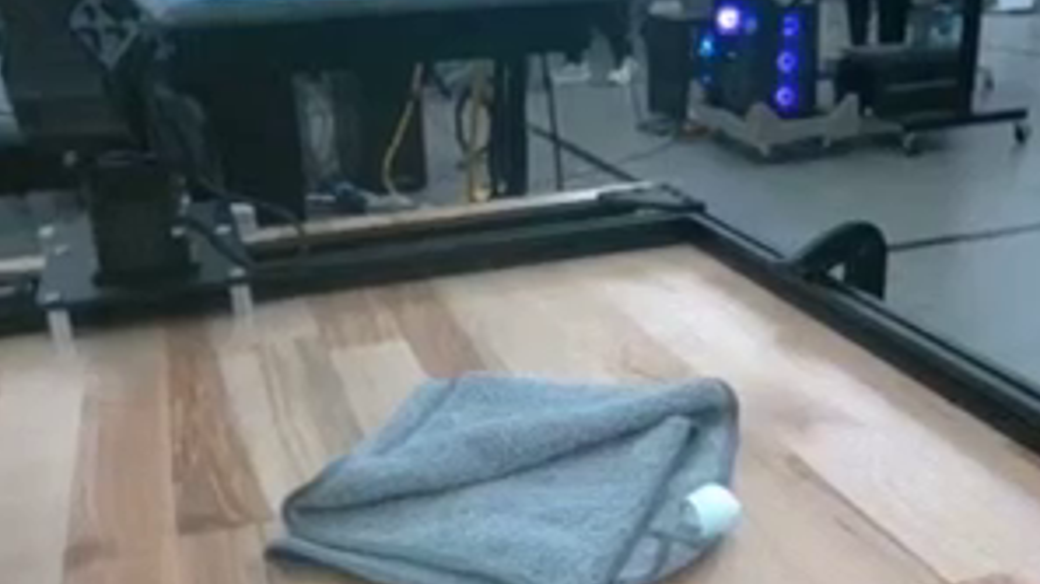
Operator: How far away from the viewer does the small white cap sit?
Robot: It's 43.2 cm away.
